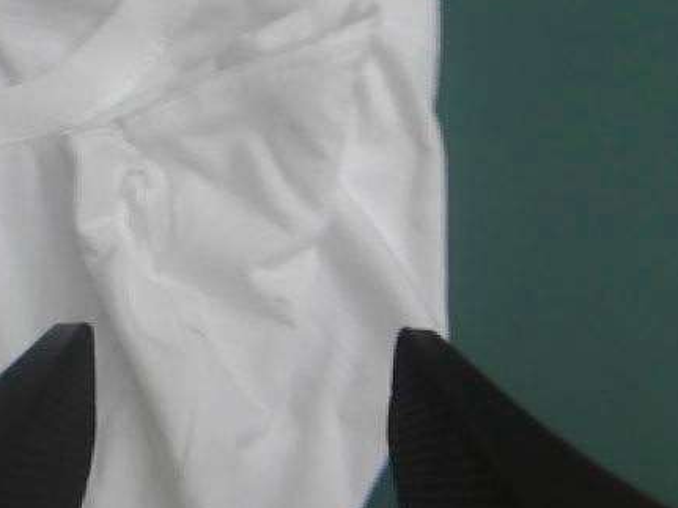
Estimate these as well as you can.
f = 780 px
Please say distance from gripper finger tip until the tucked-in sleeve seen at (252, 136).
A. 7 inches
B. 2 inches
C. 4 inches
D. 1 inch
A
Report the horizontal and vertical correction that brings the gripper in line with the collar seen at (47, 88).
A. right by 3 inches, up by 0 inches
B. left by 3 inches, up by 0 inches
B
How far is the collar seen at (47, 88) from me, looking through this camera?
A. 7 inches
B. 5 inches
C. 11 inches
C
